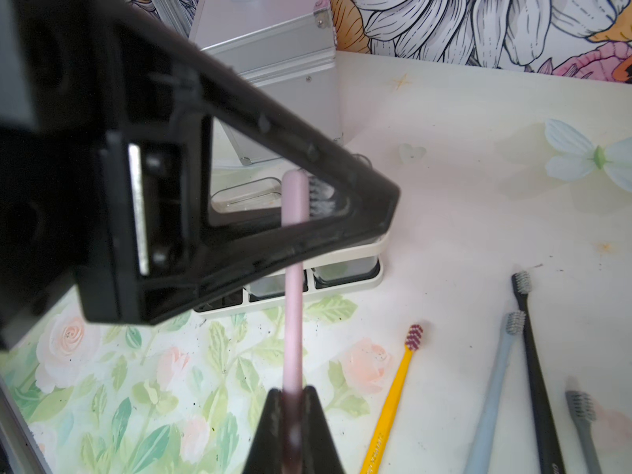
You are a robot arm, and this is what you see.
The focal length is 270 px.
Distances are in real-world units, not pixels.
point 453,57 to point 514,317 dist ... 38.1 cm.
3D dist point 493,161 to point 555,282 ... 14.4 cm.
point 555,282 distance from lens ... 27.8 cm.
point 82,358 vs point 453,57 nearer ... Point 82,358.
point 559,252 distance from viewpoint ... 28.9 cm.
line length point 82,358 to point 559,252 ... 56.5 cm.
